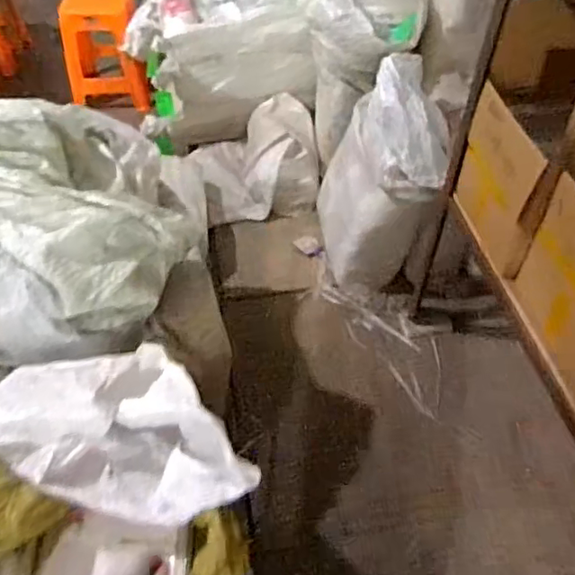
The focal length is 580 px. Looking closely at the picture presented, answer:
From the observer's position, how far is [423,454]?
58.16 inches

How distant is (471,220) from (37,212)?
94.6 centimetres

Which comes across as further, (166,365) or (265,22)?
(265,22)

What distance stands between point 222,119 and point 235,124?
0.053m

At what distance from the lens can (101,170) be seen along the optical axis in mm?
1436

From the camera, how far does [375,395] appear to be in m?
1.631

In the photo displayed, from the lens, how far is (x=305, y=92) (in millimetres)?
2240

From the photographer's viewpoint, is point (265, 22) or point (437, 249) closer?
point (437, 249)

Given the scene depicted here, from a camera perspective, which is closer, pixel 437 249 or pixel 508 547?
pixel 508 547

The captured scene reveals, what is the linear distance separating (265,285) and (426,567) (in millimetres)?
1030

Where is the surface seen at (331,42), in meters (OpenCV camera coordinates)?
(0.135, -0.746, 1.769)

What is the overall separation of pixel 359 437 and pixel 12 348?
2.853 ft

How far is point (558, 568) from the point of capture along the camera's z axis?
1.215 m

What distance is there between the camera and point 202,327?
51.93 inches

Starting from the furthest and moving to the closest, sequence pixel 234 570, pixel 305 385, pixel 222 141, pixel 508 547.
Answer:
pixel 222 141 → pixel 305 385 → pixel 508 547 → pixel 234 570

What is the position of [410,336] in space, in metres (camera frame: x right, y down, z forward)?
(0.380, 0.153, 1.775)

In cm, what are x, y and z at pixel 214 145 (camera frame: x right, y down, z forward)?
(-29.5, -57.5, 234.6)

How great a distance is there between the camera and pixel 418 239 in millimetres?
1670

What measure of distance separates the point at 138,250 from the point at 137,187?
1.012ft

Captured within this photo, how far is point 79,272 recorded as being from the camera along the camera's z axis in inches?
43.72

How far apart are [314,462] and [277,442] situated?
0.109 meters

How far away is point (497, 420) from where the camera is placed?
58.54 inches

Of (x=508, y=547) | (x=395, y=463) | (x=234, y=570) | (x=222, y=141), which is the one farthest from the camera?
(x=222, y=141)
